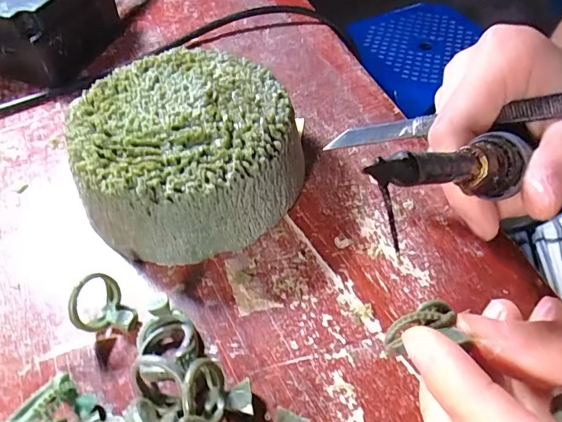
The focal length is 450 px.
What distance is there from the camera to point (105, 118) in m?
0.20

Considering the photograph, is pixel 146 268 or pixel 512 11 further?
pixel 512 11

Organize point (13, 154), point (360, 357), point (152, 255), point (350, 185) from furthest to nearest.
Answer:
point (13, 154) → point (350, 185) → point (152, 255) → point (360, 357)

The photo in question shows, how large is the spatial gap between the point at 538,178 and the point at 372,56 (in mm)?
719

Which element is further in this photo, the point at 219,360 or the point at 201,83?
the point at 201,83

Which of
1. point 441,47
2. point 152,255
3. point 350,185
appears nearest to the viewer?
point 152,255

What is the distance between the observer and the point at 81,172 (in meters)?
0.18

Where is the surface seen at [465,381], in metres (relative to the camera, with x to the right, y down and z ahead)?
(0.043, 0.040, 0.104)

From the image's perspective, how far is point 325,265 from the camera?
198mm

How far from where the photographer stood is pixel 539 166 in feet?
0.46

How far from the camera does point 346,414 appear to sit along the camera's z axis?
6.28 inches

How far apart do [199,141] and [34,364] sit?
110mm

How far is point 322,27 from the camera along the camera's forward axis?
0.32 m

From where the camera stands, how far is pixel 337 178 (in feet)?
0.76

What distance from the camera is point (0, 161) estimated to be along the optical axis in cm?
24.7

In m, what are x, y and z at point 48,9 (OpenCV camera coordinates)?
(-0.135, -0.118, 0.260)

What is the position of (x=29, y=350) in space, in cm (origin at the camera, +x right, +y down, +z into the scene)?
(-10.1, 5.6, 18.0)

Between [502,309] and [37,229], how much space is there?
20.2cm

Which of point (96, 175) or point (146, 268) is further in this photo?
point (146, 268)

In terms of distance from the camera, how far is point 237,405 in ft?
0.52

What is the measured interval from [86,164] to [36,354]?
0.08 m

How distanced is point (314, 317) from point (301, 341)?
0.01 metres

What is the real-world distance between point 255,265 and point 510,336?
0.11m
